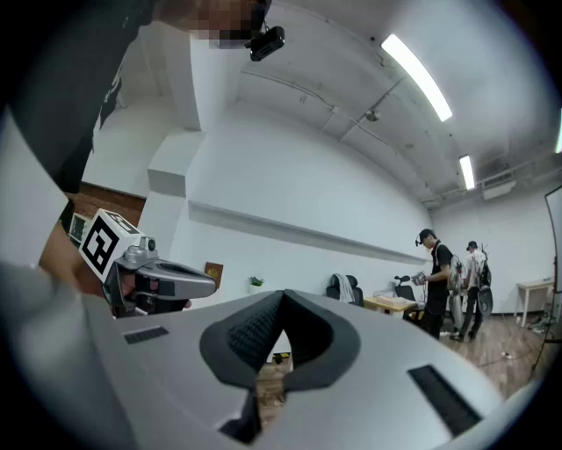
- Depth to the spot at pixel 221,268, please.
(a) 2 ft
(b) 4 ft
- (b)
- Estimate how far from the lens the spot at pixel 276,108 is.
(a) 8 ft
(b) 5 ft
- (b)
- Where along the depth axis is the spot at pixel 298,248, counting from the camera?
(a) 2 ft
(b) 5 ft
- (b)
- Judging by depth only, is the spot at pixel 398,293 nearer to the viewer than the spot at pixel 395,232?
(a) No
(b) Yes
- (b)
- Please report the distance between the lens and the spot at pixel 301,156.
(a) 3 ft
(b) 5 ft
- (b)
- Depth of the spot at pixel 292,186 from the viewer?
(a) 9 ft
(b) 18 ft
(c) 5 ft
(d) 2 ft
- (c)
